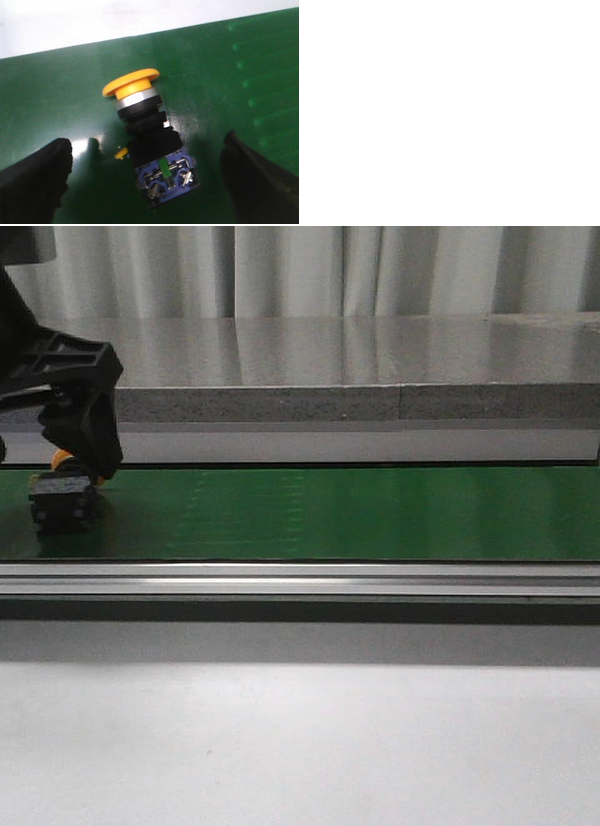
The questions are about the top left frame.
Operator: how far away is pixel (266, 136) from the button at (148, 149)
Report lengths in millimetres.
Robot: Approximately 84 mm.
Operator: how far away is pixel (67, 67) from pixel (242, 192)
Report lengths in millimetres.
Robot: Approximately 131 mm.
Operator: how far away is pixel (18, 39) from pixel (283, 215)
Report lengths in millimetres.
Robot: Approximately 257 mm.
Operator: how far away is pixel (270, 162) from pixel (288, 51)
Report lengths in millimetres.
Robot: Approximately 114 mm.
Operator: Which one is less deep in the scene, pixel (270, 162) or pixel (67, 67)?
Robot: Pixel (270, 162).
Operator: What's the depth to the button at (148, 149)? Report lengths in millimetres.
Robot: Approximately 142 mm.
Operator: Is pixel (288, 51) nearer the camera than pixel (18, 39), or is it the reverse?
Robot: Pixel (288, 51).
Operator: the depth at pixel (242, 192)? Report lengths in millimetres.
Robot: Approximately 97 mm.
